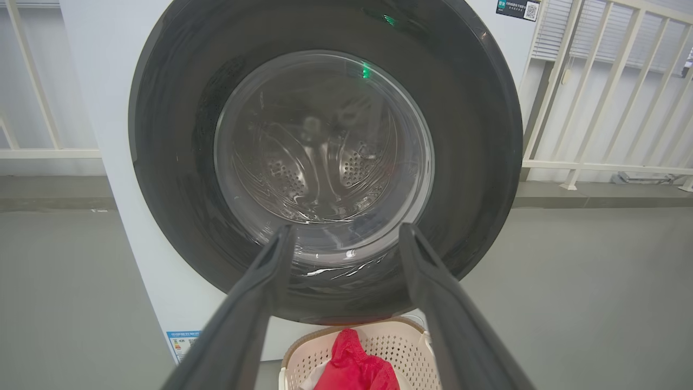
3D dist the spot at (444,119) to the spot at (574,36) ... 1.46 m
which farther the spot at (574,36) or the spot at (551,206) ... the spot at (551,206)
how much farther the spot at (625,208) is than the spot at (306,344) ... 1.05 m
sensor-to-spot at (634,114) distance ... 1.39 m
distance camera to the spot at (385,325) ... 0.55 m
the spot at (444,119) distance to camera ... 0.37 m
